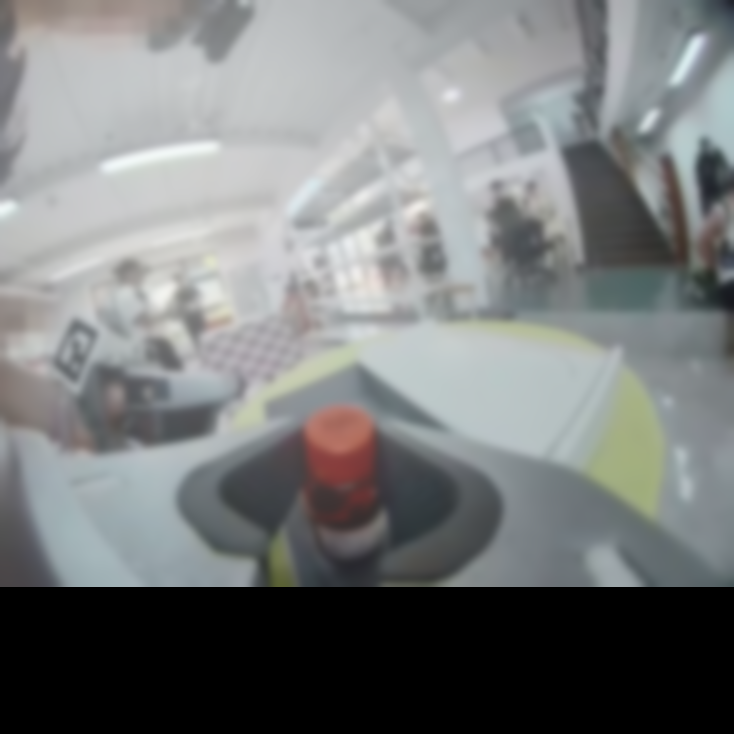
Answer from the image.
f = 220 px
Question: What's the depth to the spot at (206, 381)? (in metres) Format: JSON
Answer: {"estimate_m": 0.13}

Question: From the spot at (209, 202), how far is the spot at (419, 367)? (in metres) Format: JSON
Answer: {"estimate_m": 4.49}

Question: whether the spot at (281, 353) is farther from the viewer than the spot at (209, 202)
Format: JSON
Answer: {"estimate": false}

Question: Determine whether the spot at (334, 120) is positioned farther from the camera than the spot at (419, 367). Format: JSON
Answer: {"estimate": true}

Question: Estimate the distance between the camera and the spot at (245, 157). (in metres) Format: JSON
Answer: {"estimate_m": 2.51}

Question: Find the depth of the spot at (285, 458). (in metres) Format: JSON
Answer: {"estimate_m": 0.07}

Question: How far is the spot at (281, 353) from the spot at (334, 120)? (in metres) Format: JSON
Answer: {"estimate_m": 2.75}

